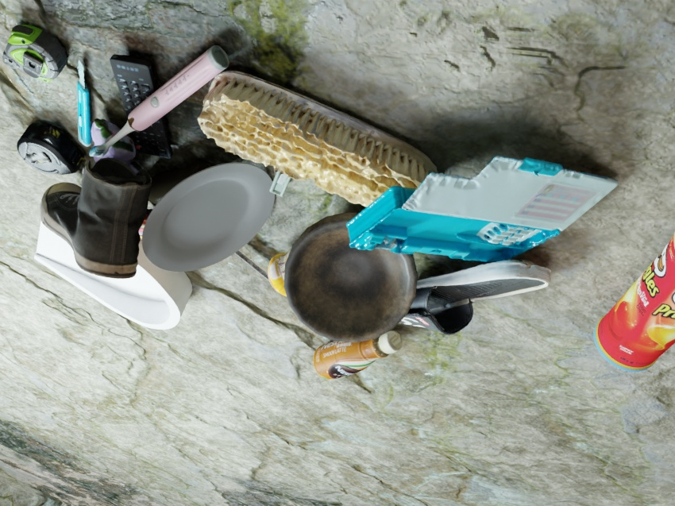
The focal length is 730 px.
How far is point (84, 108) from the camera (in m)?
0.866
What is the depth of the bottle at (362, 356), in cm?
113.3
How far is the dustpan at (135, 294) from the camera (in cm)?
115.7
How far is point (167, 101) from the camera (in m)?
0.792
